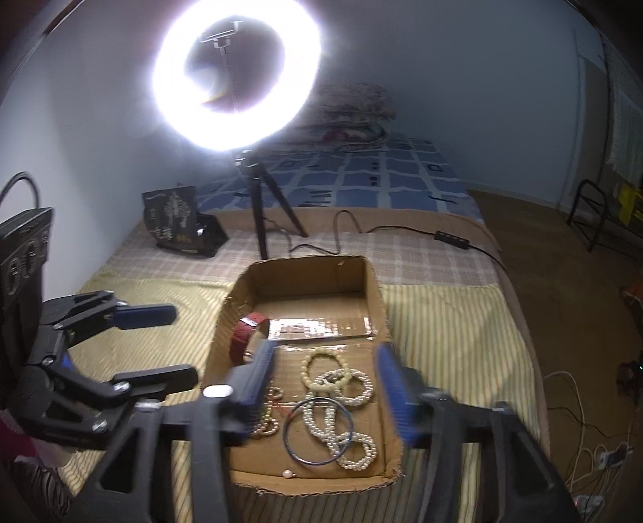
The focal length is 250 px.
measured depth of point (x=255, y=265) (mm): 325
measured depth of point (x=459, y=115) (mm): 1113
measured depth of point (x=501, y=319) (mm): 277
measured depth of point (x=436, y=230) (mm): 464
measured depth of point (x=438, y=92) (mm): 1050
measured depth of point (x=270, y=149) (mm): 1055
